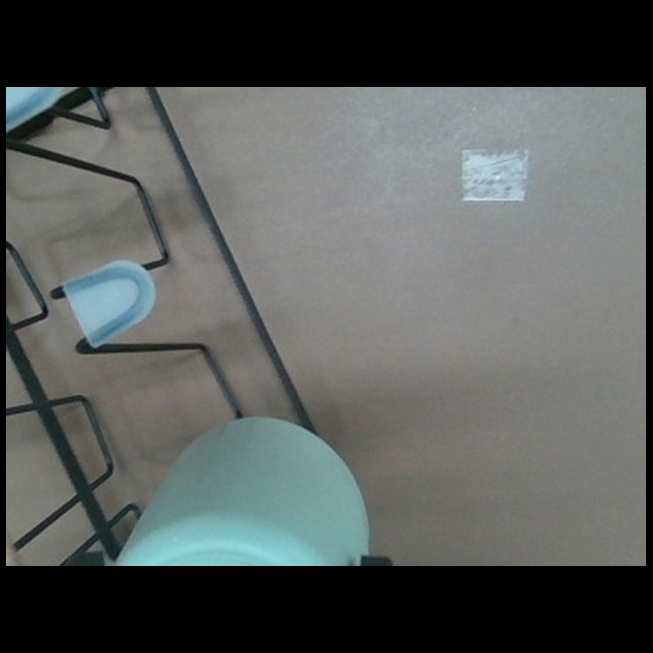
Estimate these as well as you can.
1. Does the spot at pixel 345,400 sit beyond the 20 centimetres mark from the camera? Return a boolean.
true
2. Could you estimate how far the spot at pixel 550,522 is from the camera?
33 centimetres
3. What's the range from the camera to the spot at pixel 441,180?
32 centimetres
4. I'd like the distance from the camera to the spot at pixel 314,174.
33 centimetres
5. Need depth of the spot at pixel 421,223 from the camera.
32 centimetres
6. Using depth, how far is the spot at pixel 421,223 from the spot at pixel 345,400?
10 centimetres
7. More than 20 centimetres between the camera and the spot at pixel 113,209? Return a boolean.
true
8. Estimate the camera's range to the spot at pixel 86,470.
35 centimetres
